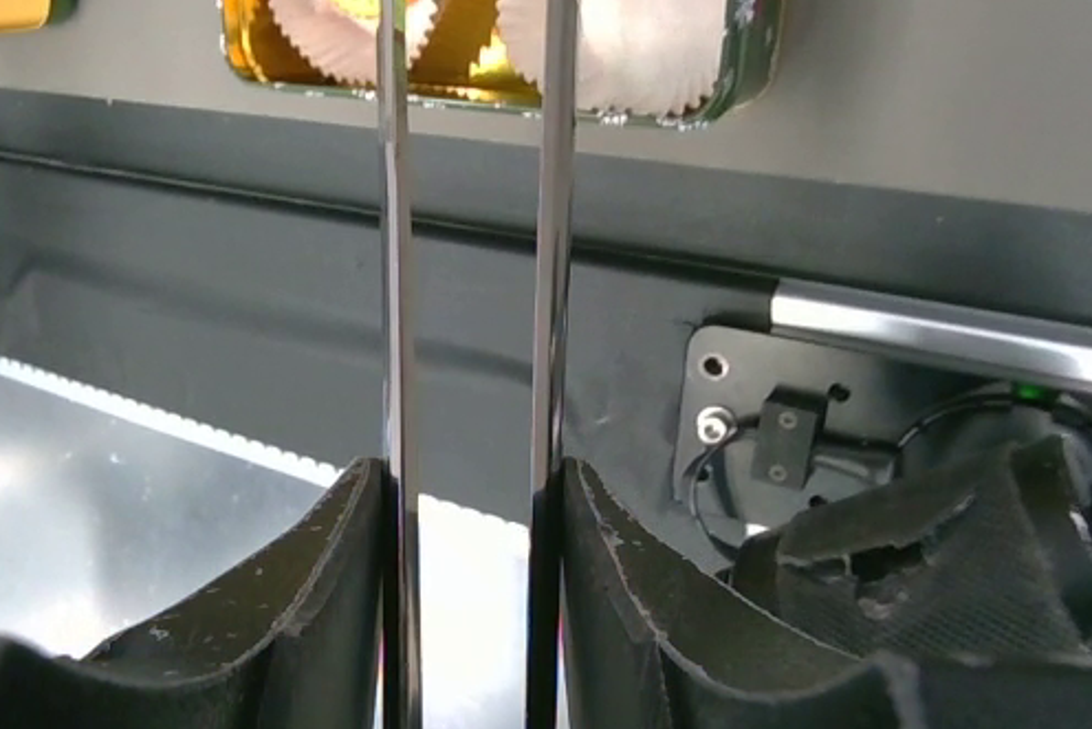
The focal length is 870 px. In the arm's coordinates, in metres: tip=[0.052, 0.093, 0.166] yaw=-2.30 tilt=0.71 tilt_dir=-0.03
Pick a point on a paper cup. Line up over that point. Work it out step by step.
Paper cup: at (333, 38)
Where the gripper would land: (729, 259)
Error right in the picture ≈ -0.136 m
Error up in the picture ≈ 0.069 m
Picture right, in the arm's axes = (cos(yaw), sin(yaw)) = (cos(-2.30), sin(-2.30)) = (-0.666, -0.746)
Picture up, in the arm's axes = (-sin(yaw), cos(yaw)) = (0.746, -0.666)
Move = error right * picture right + error up * picture up = -0.136 * (-0.666, -0.746) + 0.069 * (0.746, -0.666) = (0.142, 0.056) m
New position = tip + move = (0.052, 0.093) + (0.142, 0.056) = (0.194, 0.149) m
Length of the move = sqrt(0.142^2 + 0.056^2) = 0.153 m
Already lined up (within 0.02 m)? 0.153 >= 0.02, so no
